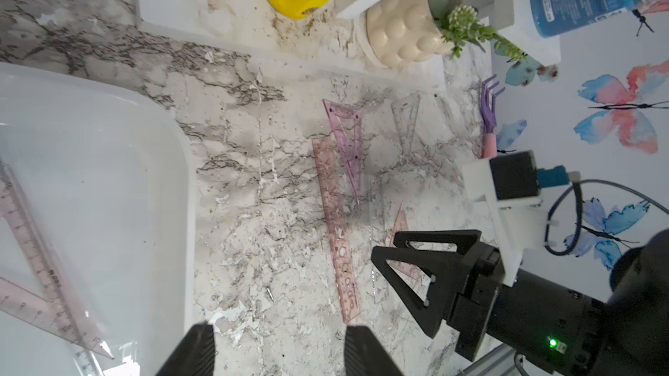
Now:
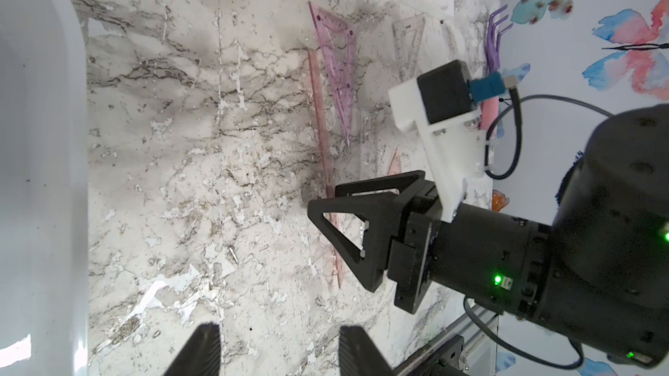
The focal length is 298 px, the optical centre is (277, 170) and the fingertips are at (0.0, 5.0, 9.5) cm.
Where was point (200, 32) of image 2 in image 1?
[247, 133]
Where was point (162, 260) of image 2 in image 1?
[220, 296]
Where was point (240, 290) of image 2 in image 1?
[275, 322]
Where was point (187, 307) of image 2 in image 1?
[237, 334]
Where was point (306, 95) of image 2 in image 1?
[323, 168]
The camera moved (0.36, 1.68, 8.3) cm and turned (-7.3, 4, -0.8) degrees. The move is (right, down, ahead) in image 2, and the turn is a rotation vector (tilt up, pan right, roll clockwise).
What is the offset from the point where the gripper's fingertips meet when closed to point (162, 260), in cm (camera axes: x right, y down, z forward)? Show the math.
In image 1: (220, 296)
Lens distortion: small
With the camera's turn undone = (220, 296) rotated by (7.3, -4, 0.8) degrees = (200, 254)
Parallax in x = 200 - 162 = 38 px
Pixels from centre = 200 - 277 = -77 px
Depth = (focal length * move right - pixels from centre * move ahead) / parallax = (298 * 0.36 - (-77) * 8.3) / 38 = (107.28 - (-639.1)) / 38 = 746.38 / 38 = 19.6 cm
Right of the camera ~ -7.6 cm
Down from the camera ~ 5.5 cm
From the fingertips = (right, down, depth) - fingertips = (-7.6, 5.5, 19.6) - (0.0, 5.0, 9.5) = (-7.6, 0.5, 10.1) cm
Would the fingertips close on that exact spot? no
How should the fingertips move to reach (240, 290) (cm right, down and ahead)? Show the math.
In image 1: (275, 322)
Lens distortion: small
With the camera's turn undone = (275, 322) rotated by (7.3, -4, 0.8) degrees = (253, 277)
Parallax in x = 253 - 240 = 13 px
Pixels from centre = 253 - 277 = -24 px
Depth = (focal length * move right - pixels from centre * move ahead) / parallax = (298 * 0.36 - (-24) * 8.3) / 13 = (107.28 - (-199.2)) / 13 = 306.48 / 13 = 23.6 cm
Right of the camera ~ -3.0 cm
Down from the camera ~ 8.8 cm
From the fingertips = (right, down, depth) - fingertips = (-3.0, 8.8, 23.6) - (0.0, 5.0, 9.5) = (-3.0, 3.8, 14.1) cm
Would the fingertips close on that exact spot? no
